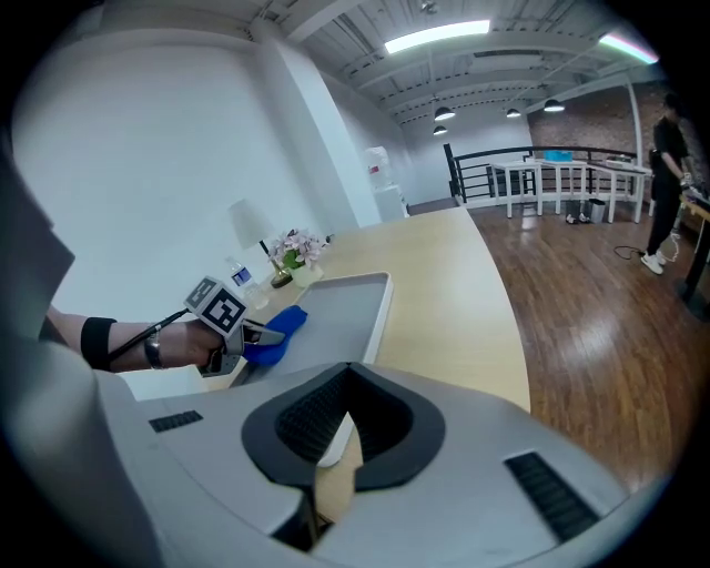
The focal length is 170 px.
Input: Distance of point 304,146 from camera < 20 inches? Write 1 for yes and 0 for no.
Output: 0
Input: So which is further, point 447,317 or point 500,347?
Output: point 447,317
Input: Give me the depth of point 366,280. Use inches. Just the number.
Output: 17.2
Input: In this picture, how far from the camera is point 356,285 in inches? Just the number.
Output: 17.4
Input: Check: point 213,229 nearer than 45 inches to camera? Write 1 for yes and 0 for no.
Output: 1
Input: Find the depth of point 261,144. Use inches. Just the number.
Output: 33.8
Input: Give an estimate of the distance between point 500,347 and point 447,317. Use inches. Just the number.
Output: 3.9
